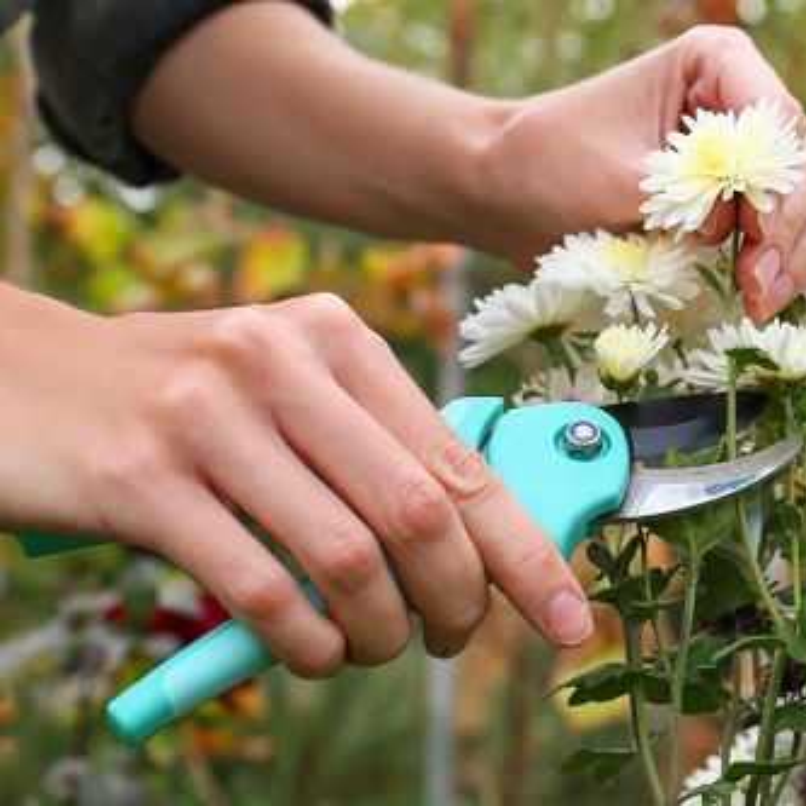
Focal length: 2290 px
How far away from the viewer does the pruning shears sit? Give it in centimetres.
approx. 56.9 cm
